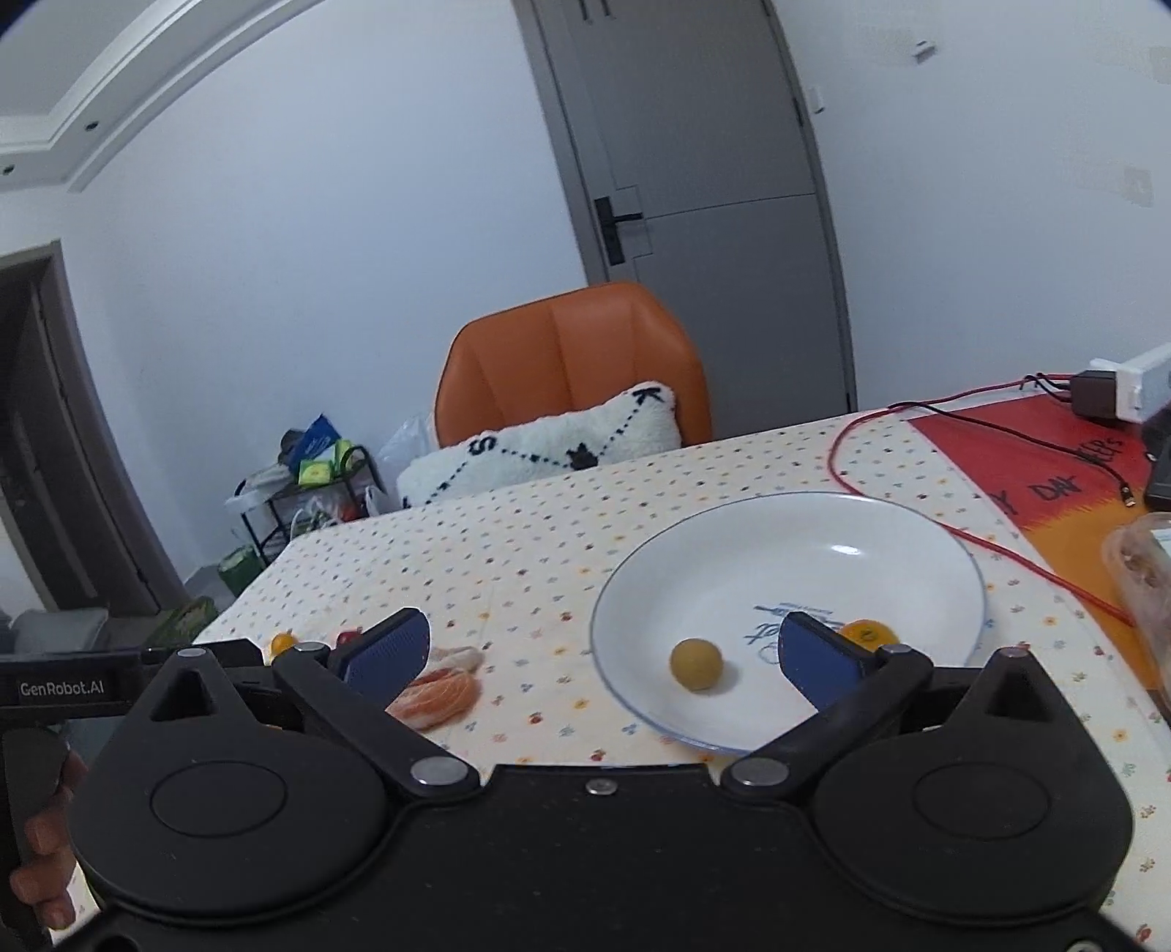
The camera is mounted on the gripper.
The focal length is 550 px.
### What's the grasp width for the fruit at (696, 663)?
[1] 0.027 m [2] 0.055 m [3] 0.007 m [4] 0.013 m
[1] 0.027 m

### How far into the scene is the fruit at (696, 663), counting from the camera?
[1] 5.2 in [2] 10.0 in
[2] 10.0 in

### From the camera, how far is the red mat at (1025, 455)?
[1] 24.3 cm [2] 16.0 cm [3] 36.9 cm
[3] 36.9 cm

